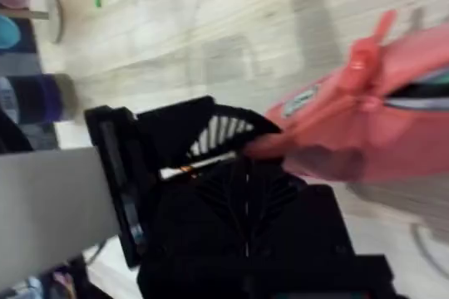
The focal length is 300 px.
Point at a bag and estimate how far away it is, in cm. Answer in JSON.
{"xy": [401, 117], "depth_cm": 16.6}
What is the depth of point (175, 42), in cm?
38.5
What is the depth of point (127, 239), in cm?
18.1
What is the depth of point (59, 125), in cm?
70.2
